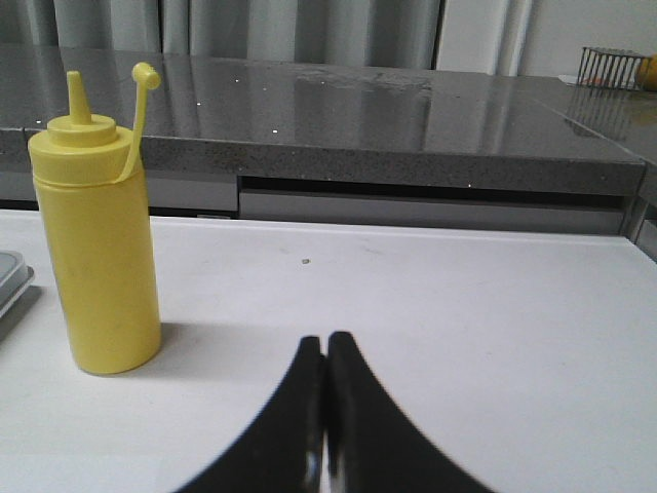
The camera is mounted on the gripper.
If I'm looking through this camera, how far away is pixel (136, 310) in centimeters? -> That's 34.6cm.
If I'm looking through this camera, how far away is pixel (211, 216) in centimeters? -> That's 60.6cm.
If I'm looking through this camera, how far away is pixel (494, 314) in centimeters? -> That's 45.0cm.
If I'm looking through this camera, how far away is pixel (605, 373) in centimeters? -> That's 38.7cm.
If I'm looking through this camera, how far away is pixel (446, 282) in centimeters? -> That's 49.2cm.
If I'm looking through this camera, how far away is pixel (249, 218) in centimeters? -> That's 60.6cm.
